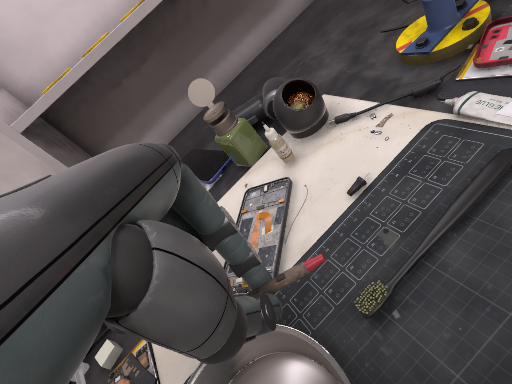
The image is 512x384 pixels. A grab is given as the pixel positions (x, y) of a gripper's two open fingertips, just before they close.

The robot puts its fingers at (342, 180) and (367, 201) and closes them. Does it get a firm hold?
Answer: Yes

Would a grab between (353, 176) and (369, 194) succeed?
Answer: Yes

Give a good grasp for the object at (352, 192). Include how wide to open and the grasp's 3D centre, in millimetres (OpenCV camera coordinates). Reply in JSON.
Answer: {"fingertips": [[345, 176], [372, 199]], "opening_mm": 48, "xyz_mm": [105, -5, 312]}

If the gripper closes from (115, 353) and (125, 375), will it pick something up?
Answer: No

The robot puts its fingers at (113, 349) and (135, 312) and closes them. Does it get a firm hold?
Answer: No

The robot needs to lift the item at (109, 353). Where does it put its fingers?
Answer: [[101, 372], [122, 339]]

